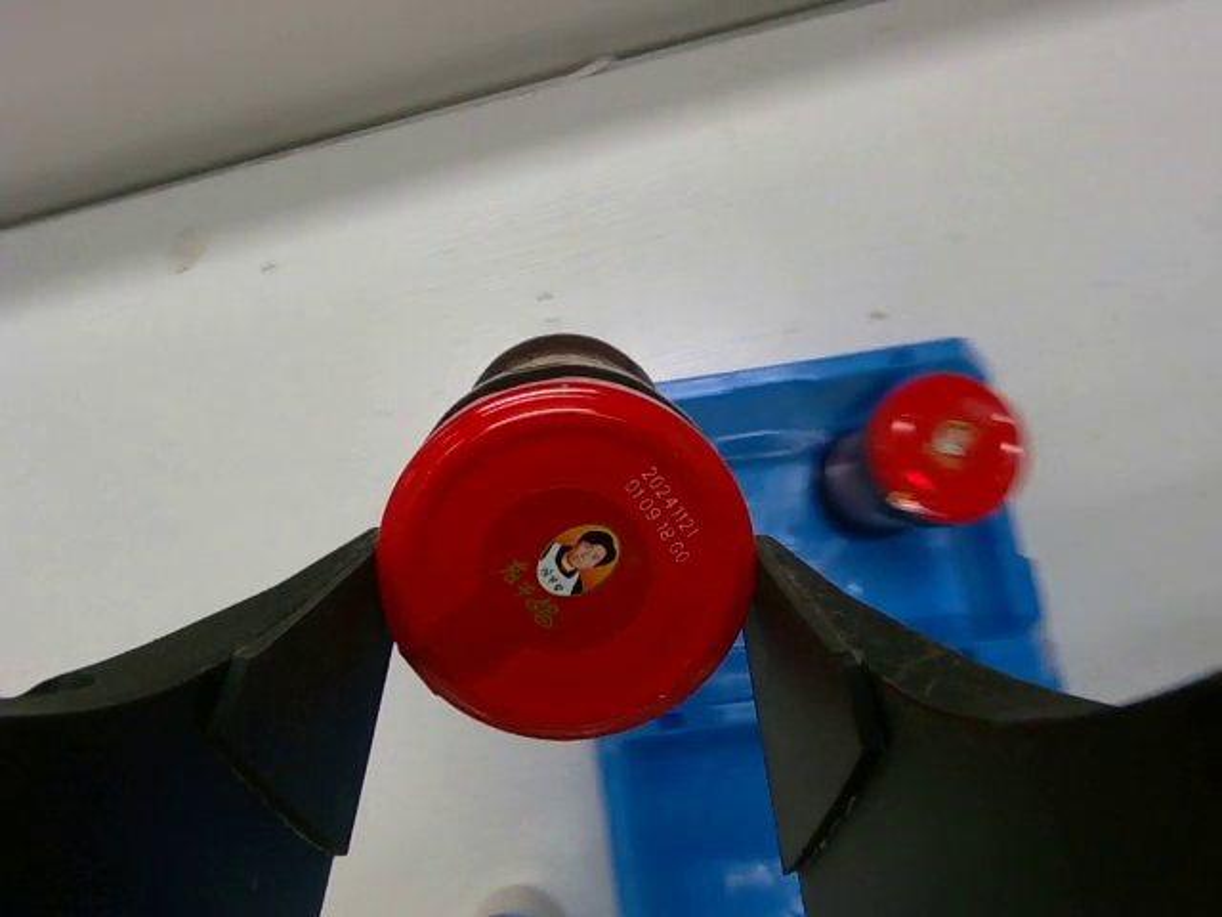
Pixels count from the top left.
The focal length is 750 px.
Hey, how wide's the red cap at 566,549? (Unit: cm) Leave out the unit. 6.5
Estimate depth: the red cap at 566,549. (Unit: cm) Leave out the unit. 12.9
